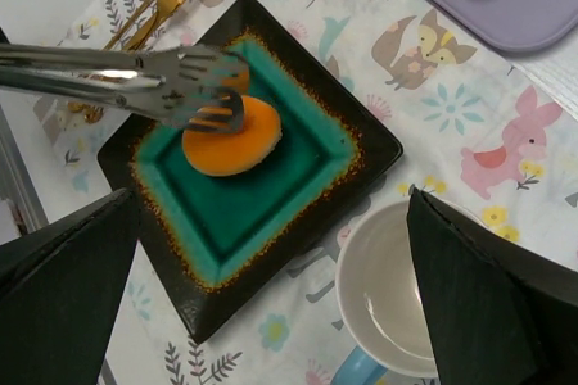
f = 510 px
> The cup: left or right of the hand?
right
> the depth at the cup in inches?
approximately 10.2 inches
